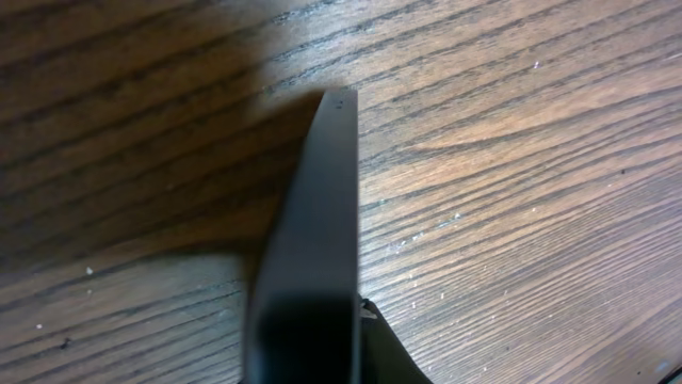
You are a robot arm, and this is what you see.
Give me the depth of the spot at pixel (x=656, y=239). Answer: 18.0 cm
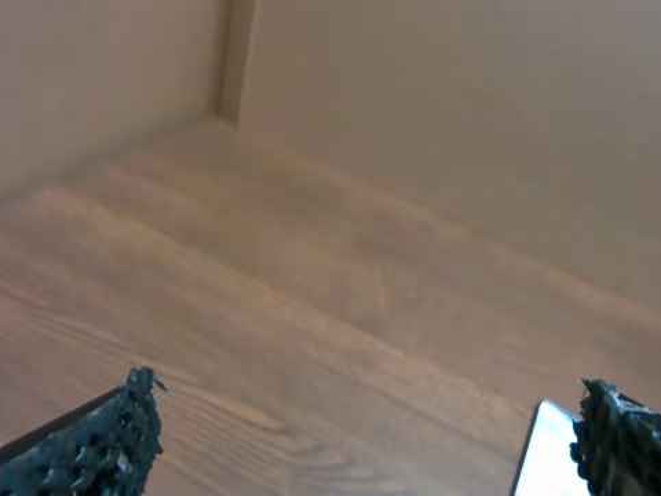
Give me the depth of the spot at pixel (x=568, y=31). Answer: 63.6 cm
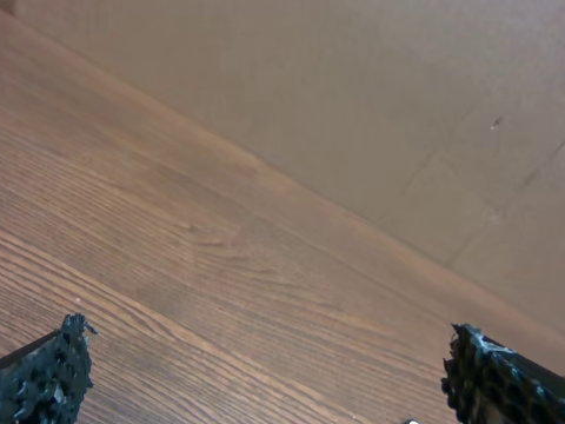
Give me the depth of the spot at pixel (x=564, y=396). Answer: 6.3 cm
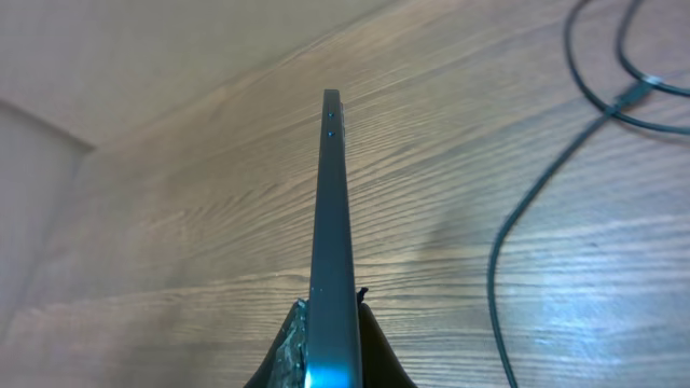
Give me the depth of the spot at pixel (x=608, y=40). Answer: 31.5 cm
